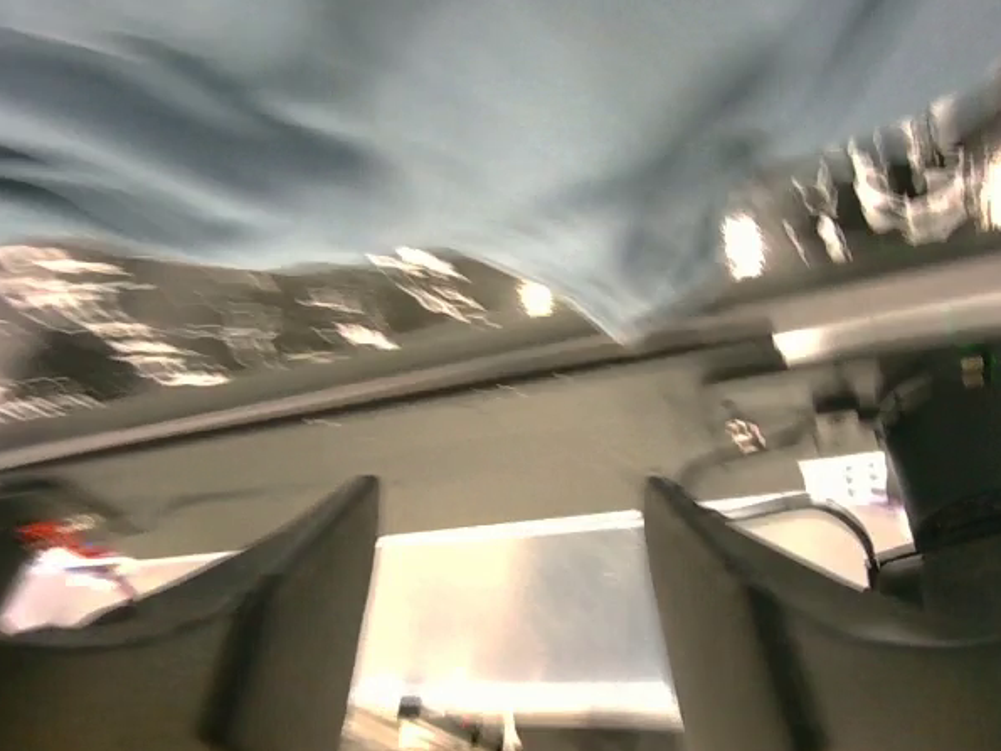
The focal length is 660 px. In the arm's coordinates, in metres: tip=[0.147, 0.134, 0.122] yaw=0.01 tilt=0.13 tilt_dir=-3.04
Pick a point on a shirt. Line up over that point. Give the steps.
Shirt: at (476, 130)
Going straight down, the gripper lands at: (553, 203)
Gap right in the image ≈ -0.024 m
Gap up in the image ≈ 0.025 m
Image right, in the arm's axes = (cos(yaw), sin(yaw)) = (cos(0.01), sin(0.01)) = (1.000, 0.010)
Image up, in the arm's axes = (-sin(yaw), cos(yaw)) = (-0.010, 1.000)
Move = gap right · image right + gap up · image up = -0.024 · (1.000, 0.010) + 0.025 · (-0.010, 1.000) = (-0.024, 0.025) m
Goal = tip + move = (0.147, 0.134) + (-0.024, 0.025) = (0.123, 0.159) m
Length of the move = √((-0.024)² + 0.025²) = 0.035 m
Lined up already (within 0.02 m)? 0.035 ≥ 0.02, so no
